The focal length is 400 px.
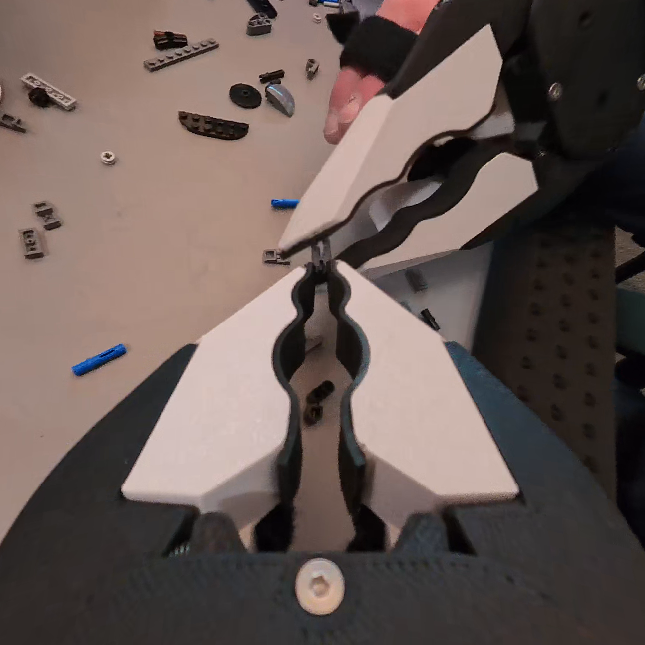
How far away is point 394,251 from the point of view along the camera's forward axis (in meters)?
0.155

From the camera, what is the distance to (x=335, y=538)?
198 mm

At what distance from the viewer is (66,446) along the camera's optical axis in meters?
0.180

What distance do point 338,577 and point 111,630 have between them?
2.7cm

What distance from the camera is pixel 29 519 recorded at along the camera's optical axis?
6.1cm

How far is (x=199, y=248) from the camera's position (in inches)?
9.32

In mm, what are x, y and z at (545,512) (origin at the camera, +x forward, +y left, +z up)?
(62, -34, -29)

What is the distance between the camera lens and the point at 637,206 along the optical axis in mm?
304

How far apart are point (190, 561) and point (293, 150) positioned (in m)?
0.285

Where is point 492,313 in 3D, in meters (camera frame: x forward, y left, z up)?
(0.267, -0.113, 0.007)

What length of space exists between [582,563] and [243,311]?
8.3cm

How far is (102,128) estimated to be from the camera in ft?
0.818

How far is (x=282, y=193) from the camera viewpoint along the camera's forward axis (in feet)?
0.892

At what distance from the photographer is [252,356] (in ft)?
0.300

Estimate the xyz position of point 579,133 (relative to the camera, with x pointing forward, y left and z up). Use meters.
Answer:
(0.153, -0.100, 0.074)
